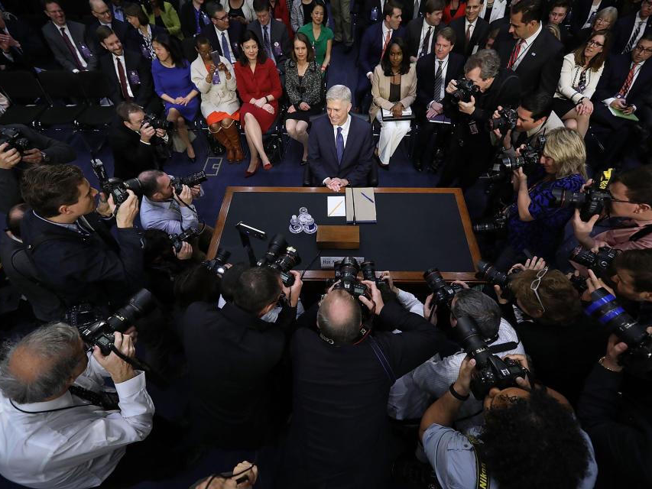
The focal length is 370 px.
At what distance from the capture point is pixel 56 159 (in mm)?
3131

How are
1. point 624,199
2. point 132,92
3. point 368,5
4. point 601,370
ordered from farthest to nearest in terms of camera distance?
1. point 368,5
2. point 132,92
3. point 624,199
4. point 601,370

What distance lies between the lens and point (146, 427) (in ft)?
5.77

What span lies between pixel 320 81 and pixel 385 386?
3850 millimetres

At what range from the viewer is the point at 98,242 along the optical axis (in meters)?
2.34

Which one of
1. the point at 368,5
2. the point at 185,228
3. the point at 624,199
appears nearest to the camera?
the point at 624,199

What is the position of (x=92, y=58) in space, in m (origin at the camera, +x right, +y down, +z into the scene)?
(-3.23, -2.58, 5.17)

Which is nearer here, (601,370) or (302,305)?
(601,370)

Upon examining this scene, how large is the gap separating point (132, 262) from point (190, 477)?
144 centimetres

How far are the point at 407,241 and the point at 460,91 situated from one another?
1.55 m

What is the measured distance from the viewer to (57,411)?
1.58 m

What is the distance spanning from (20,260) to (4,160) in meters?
0.91

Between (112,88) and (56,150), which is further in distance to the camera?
(112,88)

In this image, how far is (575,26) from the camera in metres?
5.42

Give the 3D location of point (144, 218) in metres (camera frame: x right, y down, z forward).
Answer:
(-1.43, -0.20, 2.94)

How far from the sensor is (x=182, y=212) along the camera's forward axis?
2.99m

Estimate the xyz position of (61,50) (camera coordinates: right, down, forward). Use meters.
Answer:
(-3.63, -2.67, 5.13)

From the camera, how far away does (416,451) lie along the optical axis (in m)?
2.26

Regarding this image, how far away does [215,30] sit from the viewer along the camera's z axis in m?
5.04

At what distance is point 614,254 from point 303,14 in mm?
5987

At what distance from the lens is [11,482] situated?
2430mm

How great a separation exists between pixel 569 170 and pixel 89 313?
3.38 meters

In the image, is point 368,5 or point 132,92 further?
point 368,5
